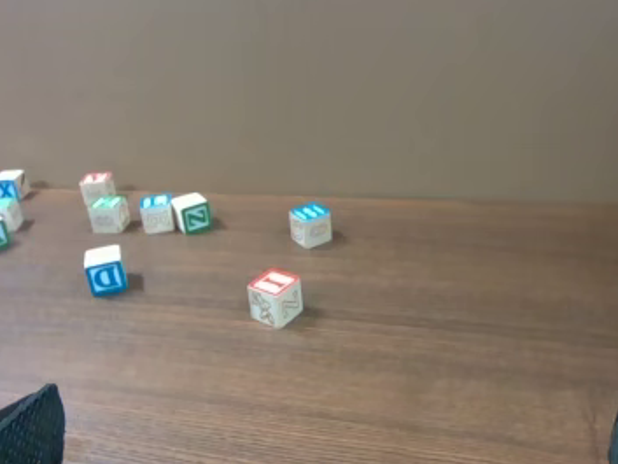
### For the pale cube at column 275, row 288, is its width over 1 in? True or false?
true

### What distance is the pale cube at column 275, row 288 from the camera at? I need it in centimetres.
41.9 cm or so.

